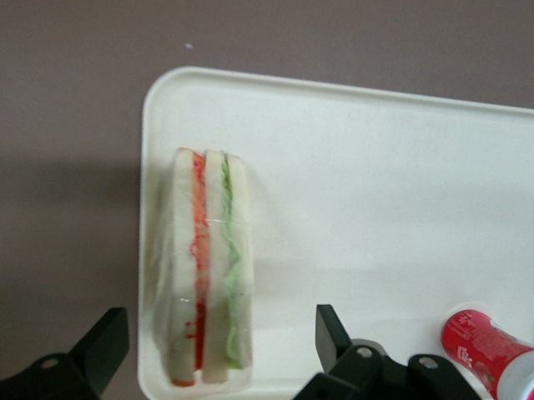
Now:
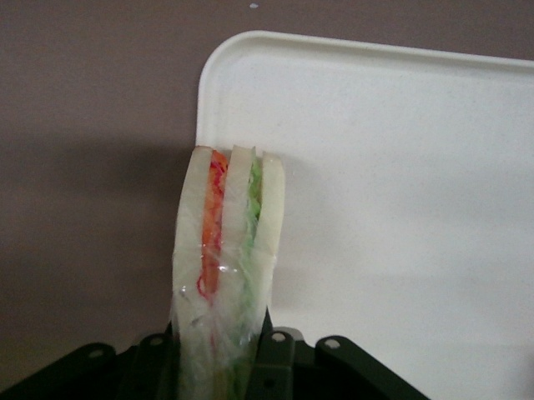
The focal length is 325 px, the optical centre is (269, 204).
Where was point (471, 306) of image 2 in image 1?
[378, 288]
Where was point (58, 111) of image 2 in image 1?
[17, 130]
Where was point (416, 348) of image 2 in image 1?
hidden
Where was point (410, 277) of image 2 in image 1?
[328, 265]
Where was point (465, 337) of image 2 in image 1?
[376, 314]
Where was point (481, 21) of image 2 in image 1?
[368, 62]
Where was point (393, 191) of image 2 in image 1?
[309, 195]
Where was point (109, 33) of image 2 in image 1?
[64, 65]
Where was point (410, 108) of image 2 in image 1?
[319, 128]
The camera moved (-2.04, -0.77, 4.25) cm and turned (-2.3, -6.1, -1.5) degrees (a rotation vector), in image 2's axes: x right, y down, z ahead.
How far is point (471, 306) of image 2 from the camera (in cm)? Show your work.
Same point in image 1: (378, 288)
Lens distortion: small
Corrected for the turn = (378, 288) rotated by (2.3, 6.1, 1.5) degrees = (415, 281)
Parallax in x = 415 − 471 = -56 px
Pixels from centre = 415 − 269 = 146 px
Depth = (focal length × move right − pixels from centre × move ahead) ÷ parallax = (325 × (-2.04) − 146 × 4.25) ÷ (-56) = (-663 − 620.5) ÷ (-56) = -1283.5 ÷ (-56) = 22.9 cm
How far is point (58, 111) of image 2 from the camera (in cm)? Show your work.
Same point in image 1: (17, 130)
Lens distortion: small
Corrected for the turn = (17, 130) rotated by (2.3, 6.1, 1.5) degrees = (68, 116)
Parallax in x = 68 − 58 = 10 px
Pixels from centre = 68 − 269 = -201 px
Depth = (focal length × move right − pixels from centre × move ahead) ÷ parallax = (325 × (-2.04) − (-201) × 4.25) ÷ 10 = (-663 − (-854.25)) ÷ 10 = 191.25 ÷ 10 = 19.1 cm
